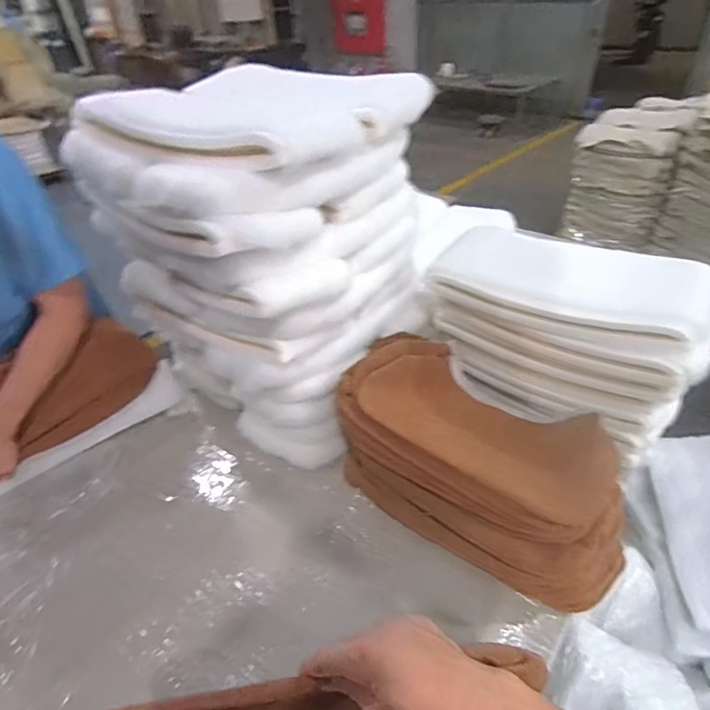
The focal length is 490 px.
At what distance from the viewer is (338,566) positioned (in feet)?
3.07

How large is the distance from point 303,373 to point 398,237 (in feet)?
1.08

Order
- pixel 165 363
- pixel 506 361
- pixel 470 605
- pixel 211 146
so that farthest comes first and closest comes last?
pixel 165 363 > pixel 506 361 > pixel 470 605 > pixel 211 146

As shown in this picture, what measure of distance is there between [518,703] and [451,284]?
0.75 metres

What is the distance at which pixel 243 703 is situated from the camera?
1.303 ft

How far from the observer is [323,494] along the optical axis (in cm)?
96.7

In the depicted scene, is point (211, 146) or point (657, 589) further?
point (657, 589)

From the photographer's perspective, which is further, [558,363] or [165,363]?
[165,363]

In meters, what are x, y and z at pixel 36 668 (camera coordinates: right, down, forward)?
(-0.458, 0.454, 0.696)

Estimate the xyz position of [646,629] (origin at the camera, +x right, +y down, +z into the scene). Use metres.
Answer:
(0.610, 0.576, 0.957)

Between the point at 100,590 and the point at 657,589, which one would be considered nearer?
the point at 100,590

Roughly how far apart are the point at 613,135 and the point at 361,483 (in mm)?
2336

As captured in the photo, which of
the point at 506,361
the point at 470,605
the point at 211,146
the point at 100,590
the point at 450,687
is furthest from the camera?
the point at 506,361

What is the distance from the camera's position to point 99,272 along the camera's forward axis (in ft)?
3.11

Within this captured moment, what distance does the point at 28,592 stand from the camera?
797 mm

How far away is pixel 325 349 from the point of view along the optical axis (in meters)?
0.91

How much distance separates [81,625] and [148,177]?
669 mm

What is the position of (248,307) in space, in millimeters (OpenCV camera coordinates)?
(-161, -68, 766)

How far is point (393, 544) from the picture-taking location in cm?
94.6

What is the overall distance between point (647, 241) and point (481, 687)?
8.628 ft

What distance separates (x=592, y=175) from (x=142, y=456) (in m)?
2.37

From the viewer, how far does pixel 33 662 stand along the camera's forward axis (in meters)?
0.70

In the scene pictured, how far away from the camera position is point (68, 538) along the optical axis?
889 mm
